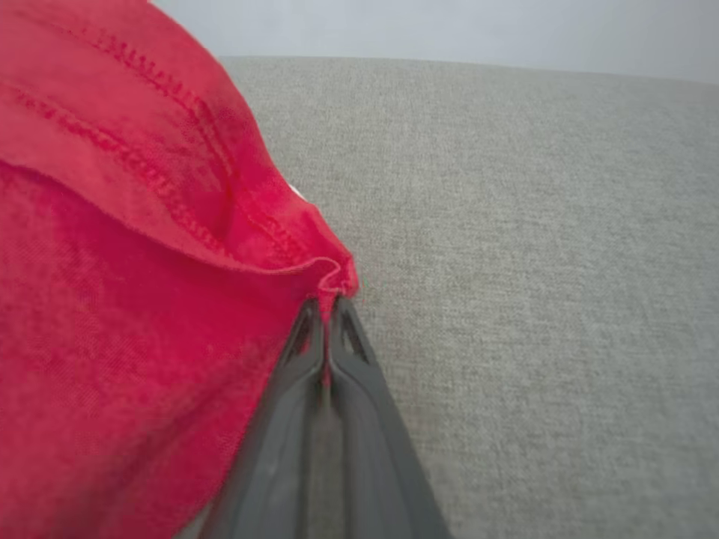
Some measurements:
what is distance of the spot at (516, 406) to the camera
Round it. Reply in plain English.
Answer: It's 4 in away.
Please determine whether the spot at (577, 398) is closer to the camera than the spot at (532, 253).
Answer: yes
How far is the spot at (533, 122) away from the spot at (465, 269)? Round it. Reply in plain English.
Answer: They're about 4 in apart.
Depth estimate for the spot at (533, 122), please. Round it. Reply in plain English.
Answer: Roughly 7 in.
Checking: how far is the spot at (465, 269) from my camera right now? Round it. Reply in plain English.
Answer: It's roughly 5 in from the lens.
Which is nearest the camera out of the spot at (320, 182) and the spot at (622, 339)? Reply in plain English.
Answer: The spot at (622, 339) is in front.
